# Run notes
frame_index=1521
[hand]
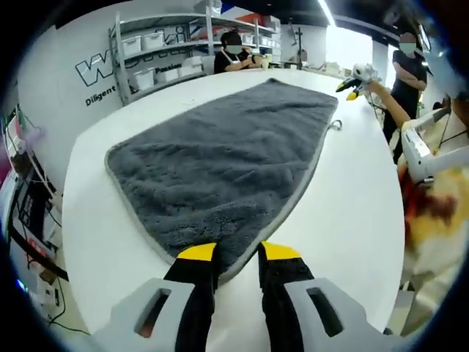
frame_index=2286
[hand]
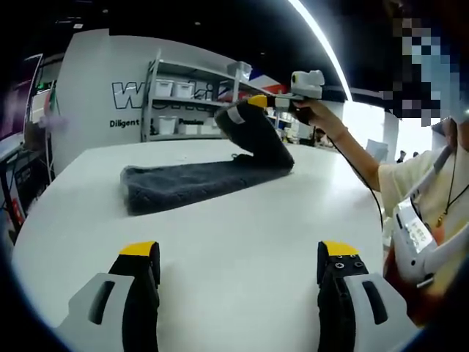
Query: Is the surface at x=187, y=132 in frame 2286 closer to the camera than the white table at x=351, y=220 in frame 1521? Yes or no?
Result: No
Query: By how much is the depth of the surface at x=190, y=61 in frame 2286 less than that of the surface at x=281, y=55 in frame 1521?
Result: 181.6 cm
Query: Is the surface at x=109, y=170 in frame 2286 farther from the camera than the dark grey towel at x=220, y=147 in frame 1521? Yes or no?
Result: Yes
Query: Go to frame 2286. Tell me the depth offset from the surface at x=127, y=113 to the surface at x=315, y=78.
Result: Approximately -162.6 cm
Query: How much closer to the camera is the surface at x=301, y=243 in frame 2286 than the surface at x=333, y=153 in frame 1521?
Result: 5.1 cm
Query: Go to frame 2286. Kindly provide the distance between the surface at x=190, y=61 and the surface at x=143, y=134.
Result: Approximately 164.3 cm
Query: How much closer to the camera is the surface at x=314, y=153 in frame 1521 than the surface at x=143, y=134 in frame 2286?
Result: 192.8 cm
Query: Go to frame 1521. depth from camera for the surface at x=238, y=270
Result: Approximately 10.8 cm
